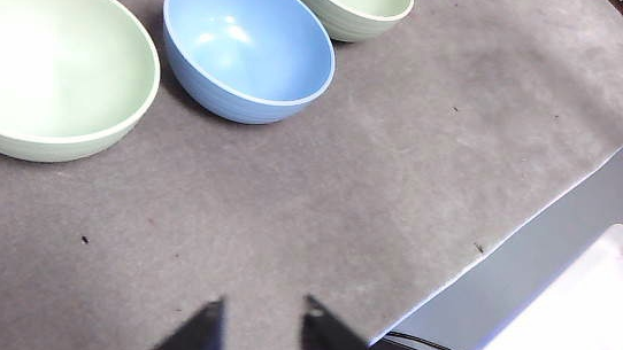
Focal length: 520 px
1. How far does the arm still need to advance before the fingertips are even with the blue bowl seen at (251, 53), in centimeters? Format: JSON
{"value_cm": 35.0}
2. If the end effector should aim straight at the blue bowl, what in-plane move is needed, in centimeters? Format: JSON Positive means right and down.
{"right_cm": -1.1, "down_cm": -4.0}
